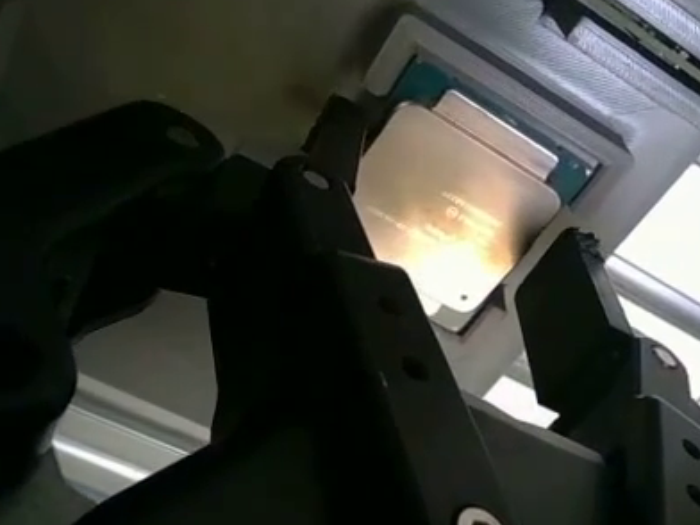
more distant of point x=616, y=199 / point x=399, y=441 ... point x=616, y=199
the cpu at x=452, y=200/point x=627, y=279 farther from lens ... point x=627, y=279
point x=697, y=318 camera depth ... 18 cm
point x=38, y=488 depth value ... 7 cm
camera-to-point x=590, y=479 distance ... 9 cm
